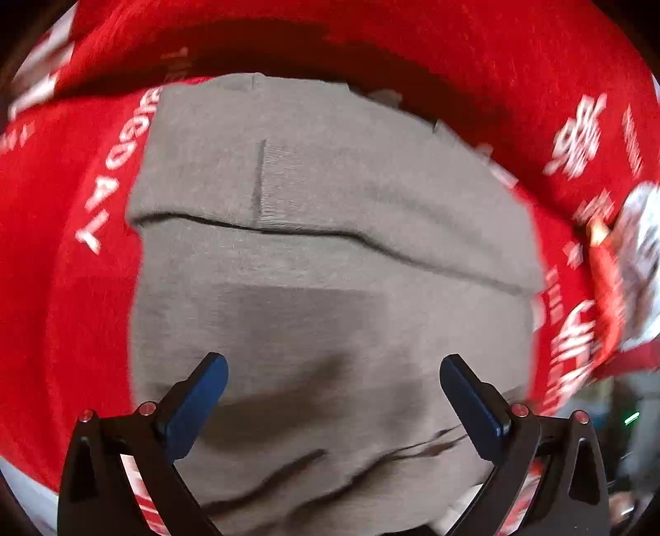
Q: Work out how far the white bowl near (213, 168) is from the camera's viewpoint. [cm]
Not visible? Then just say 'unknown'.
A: unknown
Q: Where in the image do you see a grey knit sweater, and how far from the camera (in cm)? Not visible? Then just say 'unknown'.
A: (330, 256), 17.7 centimetres
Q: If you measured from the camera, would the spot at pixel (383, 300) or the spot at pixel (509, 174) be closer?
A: The spot at pixel (383, 300).
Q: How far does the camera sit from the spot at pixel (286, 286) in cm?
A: 16.3 centimetres.
